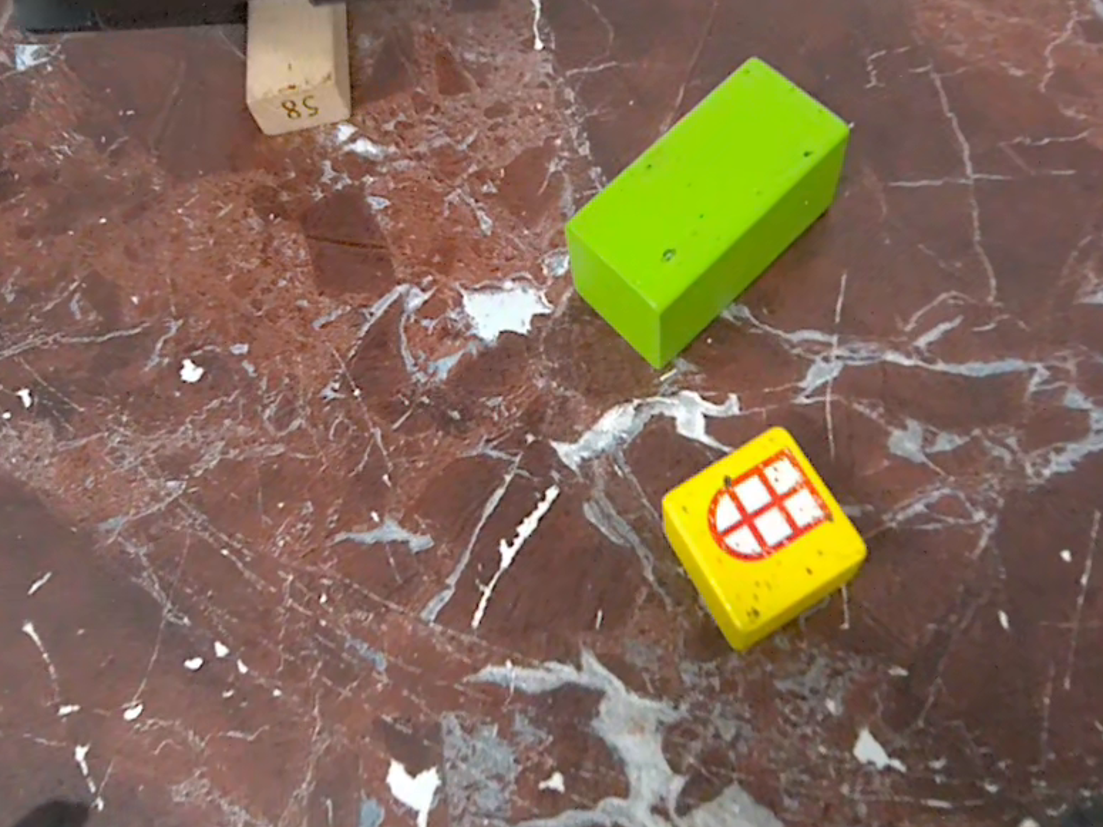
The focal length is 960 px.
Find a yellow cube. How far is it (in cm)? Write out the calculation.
Position in the image: (760, 533)
Opposite edges: (693, 579), (829, 493)
Size in the image = √((829 − 693)² + (579 − 493)²) = 161 px
Real size ≈ 3.1 cm
Depth = focal length × real size / size in the image = 960 × 3.1 / 161 = 18.5 cm
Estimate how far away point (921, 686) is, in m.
0.189
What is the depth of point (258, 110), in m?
0.263
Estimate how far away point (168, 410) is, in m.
0.233
